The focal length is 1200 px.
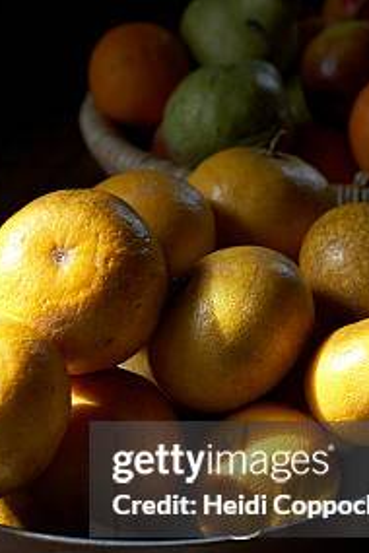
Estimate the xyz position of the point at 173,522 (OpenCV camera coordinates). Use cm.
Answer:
(0, 11, 53)

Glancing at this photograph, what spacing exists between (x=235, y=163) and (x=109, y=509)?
9.5 inches

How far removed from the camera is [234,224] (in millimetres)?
668

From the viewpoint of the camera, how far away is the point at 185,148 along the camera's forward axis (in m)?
0.92

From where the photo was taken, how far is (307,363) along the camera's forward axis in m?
0.57

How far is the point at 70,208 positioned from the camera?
0.56 m

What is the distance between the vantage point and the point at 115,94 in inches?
39.6

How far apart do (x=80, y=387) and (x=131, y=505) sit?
2.6 inches

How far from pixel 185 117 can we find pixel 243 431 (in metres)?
0.43

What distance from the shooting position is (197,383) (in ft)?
1.80

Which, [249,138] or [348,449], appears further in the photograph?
[249,138]

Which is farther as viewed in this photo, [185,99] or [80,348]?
[185,99]

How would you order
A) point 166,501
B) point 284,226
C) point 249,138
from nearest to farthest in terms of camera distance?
1. point 166,501
2. point 284,226
3. point 249,138

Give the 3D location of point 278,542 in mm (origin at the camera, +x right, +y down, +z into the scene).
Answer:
(39, 111, 501)

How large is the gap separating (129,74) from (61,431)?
1.77 feet

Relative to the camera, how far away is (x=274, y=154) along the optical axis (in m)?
0.72

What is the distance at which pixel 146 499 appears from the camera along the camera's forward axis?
527 mm

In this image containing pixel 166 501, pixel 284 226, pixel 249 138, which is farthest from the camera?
pixel 249 138

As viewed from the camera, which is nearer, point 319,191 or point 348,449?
point 348,449

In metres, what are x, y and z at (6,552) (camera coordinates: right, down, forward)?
(-0.08, 0.12, 0.51)

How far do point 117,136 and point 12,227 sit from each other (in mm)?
433

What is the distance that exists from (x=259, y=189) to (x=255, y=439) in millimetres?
183

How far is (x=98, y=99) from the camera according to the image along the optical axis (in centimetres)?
103
